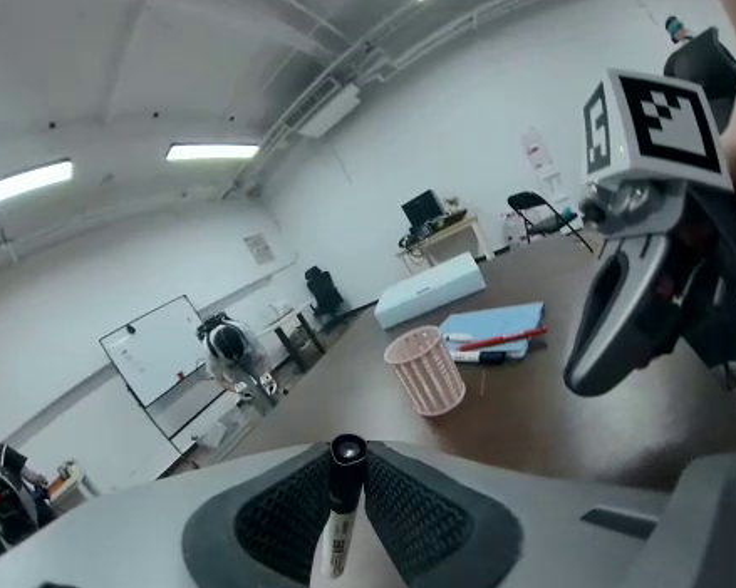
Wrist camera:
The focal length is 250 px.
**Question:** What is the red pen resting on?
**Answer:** A blue folder or notebook

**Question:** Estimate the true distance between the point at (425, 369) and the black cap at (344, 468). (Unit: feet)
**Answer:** 0.8

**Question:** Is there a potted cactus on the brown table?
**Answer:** No

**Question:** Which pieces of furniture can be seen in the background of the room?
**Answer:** Chairs, tables and a whiteboard

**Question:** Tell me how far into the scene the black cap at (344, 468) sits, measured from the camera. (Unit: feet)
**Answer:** 0.3

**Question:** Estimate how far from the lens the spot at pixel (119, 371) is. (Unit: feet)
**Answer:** 6.3

